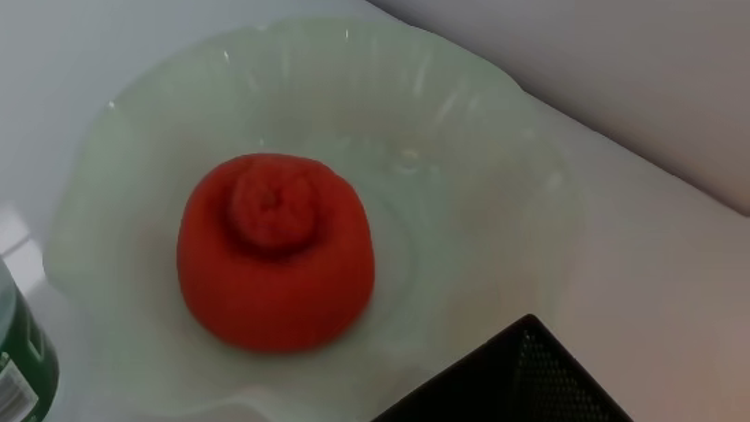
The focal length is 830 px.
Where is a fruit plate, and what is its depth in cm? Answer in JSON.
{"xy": [471, 197], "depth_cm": 38.4}
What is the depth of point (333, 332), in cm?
34.1
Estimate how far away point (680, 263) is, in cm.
37.8
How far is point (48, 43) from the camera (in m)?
0.494
